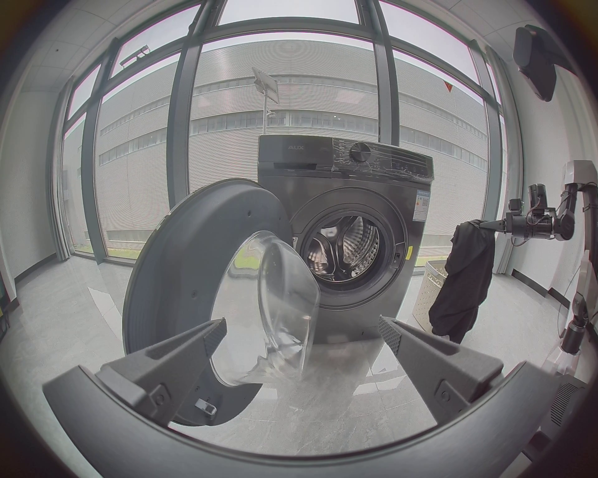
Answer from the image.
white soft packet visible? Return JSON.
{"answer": false}
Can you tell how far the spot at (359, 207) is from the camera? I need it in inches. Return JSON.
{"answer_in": 19.2}
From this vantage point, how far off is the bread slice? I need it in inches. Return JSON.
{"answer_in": null}
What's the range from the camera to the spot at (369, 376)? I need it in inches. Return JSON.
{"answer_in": 20.0}
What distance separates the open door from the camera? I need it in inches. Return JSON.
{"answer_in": 6.3}
